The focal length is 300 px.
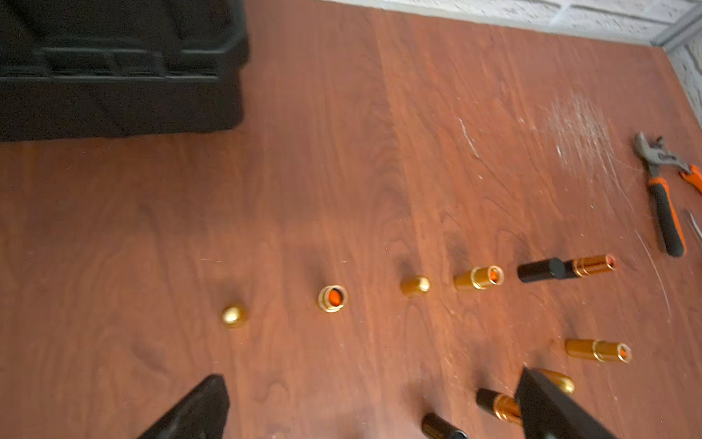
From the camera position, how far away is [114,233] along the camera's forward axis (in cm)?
27.5

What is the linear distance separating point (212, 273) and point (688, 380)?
57.5cm

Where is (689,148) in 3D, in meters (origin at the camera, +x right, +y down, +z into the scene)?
(0.581, -0.114, 0.470)

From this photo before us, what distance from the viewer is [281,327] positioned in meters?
0.278

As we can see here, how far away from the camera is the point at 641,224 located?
40.2 cm

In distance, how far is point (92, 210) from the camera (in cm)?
27.7

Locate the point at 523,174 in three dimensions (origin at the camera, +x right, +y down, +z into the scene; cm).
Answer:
(22.8, -5.5, 37.9)

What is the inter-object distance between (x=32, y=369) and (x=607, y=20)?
2.901ft

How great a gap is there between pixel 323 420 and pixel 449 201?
9.47 inches

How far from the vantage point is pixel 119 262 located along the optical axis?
0.270 metres

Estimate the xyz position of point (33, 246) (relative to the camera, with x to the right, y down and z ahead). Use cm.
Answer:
(-25.0, 1.9, 26.3)

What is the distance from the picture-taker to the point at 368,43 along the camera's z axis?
38.7 cm

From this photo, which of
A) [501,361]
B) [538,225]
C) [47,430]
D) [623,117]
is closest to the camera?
[47,430]

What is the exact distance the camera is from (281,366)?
0.887 ft

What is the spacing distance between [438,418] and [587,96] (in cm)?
48.7

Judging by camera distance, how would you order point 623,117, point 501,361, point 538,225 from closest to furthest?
1. point 501,361
2. point 538,225
3. point 623,117

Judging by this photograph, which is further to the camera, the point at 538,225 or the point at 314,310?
the point at 538,225

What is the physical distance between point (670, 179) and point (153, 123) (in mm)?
699

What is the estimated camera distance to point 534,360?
317mm

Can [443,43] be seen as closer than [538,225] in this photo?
No

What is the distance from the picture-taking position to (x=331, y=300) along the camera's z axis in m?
0.267

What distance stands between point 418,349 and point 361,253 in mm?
104

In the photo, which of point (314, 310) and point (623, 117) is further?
point (623, 117)
